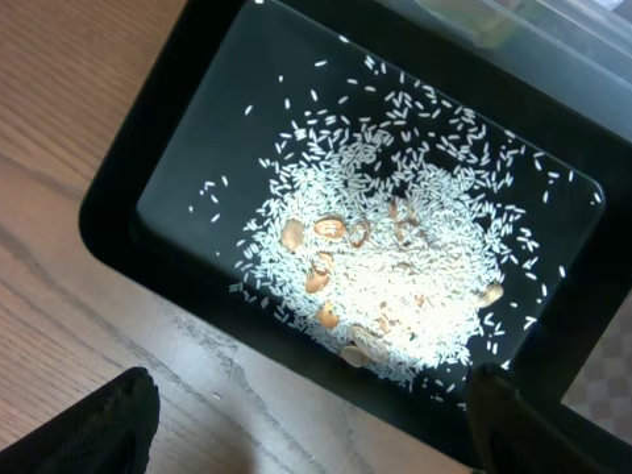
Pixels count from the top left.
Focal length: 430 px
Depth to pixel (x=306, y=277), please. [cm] 25.9 cm.
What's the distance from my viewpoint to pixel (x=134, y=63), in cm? 25.8 cm.
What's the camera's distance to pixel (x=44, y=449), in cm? 6.3 cm.
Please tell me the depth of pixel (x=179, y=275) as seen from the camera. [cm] 25.9 cm.
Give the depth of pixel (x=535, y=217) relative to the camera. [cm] 25.8 cm.
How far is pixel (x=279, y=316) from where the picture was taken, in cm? 26.2 cm.
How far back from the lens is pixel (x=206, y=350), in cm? 26.8 cm.
